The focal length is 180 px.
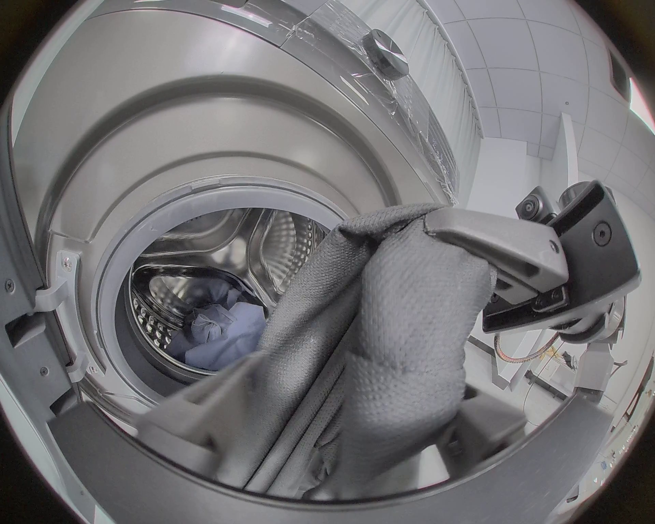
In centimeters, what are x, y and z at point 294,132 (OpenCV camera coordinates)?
(-2.6, -10.4, 12.1)

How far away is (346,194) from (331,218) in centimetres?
3.3

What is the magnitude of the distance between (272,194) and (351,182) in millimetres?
83

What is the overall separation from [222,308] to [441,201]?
0.546 metres

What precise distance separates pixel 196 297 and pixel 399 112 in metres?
0.556

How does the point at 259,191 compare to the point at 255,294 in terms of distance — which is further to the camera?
the point at 255,294

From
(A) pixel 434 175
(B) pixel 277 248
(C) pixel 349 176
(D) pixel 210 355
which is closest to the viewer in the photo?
(C) pixel 349 176

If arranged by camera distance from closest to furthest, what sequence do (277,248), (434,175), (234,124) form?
1. (234,124)
2. (434,175)
3. (277,248)

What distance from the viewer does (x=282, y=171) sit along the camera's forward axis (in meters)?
0.130

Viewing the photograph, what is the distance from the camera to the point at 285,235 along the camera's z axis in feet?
1.544

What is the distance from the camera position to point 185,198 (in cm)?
9.3

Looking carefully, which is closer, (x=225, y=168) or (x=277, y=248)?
(x=225, y=168)

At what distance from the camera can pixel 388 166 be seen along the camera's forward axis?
6.66 inches

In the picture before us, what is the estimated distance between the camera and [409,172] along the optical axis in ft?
0.628

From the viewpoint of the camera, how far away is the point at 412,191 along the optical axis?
0.207 metres

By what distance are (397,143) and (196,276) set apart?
464 millimetres

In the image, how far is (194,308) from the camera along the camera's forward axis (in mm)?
364

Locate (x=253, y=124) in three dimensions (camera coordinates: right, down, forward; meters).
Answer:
(-0.053, -0.100, 0.103)

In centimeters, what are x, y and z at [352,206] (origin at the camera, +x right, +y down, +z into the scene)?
(2.7, -5.9, 18.1)

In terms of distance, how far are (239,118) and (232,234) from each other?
12.19 inches

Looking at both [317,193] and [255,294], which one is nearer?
[317,193]

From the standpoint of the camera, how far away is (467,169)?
64.86 inches

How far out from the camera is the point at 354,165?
16.1 centimetres
